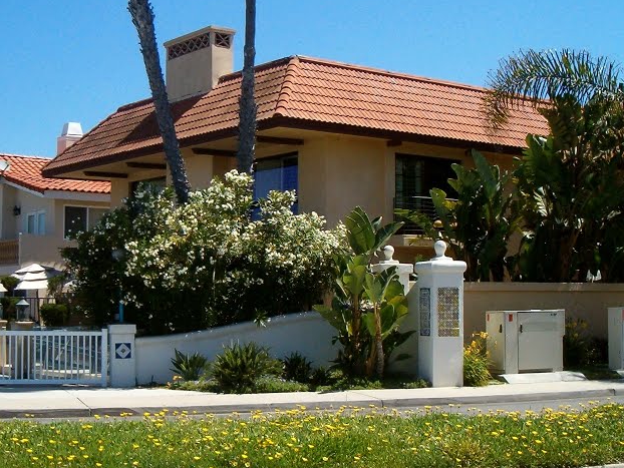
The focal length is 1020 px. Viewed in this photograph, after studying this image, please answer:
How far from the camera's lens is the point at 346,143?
80.0 feet

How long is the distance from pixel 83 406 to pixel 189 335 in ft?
13.0

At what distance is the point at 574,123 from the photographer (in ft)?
75.3

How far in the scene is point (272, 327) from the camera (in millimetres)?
19535

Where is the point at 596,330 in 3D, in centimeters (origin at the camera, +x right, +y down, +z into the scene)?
(632, 214, 2332)

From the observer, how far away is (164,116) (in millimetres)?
21706

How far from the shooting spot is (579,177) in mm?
23462

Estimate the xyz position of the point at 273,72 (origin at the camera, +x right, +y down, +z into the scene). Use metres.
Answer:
(-0.96, -4.00, 25.25)

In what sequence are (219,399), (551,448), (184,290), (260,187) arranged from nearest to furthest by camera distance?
(551,448), (219,399), (184,290), (260,187)

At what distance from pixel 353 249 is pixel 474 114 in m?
8.86

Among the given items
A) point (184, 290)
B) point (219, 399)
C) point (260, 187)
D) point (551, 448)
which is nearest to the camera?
point (551, 448)

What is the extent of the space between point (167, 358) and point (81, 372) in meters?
1.59

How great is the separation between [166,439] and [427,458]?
8.38 feet

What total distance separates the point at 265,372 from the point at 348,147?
791cm

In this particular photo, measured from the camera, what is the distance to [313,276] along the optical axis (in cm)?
2006

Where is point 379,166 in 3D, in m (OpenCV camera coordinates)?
(1.64, -1.64, 25.06)

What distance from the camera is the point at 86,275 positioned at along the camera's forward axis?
68.9ft

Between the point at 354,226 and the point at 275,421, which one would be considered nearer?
the point at 275,421

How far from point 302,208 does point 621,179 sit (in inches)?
288

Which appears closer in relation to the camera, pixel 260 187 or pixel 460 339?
pixel 460 339

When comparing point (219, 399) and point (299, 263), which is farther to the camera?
point (299, 263)

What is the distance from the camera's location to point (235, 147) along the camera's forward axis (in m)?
25.6

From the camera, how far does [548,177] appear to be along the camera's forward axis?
22888 millimetres
